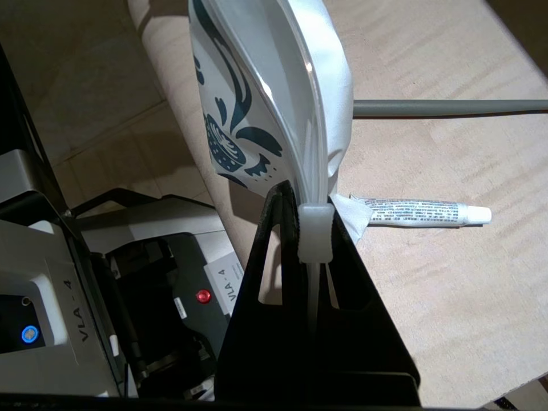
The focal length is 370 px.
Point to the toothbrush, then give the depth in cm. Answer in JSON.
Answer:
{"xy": [470, 108], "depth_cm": 21.6}

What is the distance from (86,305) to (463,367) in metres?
0.34

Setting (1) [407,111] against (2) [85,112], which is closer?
(1) [407,111]

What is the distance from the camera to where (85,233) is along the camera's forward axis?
2.593 feet

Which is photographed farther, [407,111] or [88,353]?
[88,353]

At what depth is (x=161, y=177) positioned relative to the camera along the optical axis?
3.625 feet

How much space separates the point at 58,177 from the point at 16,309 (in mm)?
908

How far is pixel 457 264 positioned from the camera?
0.20 m

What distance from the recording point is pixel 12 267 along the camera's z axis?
0.921 feet

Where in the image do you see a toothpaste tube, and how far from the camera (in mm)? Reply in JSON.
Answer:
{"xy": [423, 213], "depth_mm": 200}

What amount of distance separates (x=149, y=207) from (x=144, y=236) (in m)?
0.06

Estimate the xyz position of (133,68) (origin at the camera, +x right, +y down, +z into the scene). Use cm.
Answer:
(-47.1, -46.2, 121.8)

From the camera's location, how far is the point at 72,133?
1.18 m

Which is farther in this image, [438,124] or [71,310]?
[71,310]

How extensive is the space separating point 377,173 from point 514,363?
12.0cm

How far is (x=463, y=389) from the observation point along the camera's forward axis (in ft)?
0.60

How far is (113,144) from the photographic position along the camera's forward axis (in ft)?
3.77

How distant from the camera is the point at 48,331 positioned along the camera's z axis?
1.053ft

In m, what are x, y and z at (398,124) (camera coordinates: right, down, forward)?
(0.075, -0.049, 0.223)
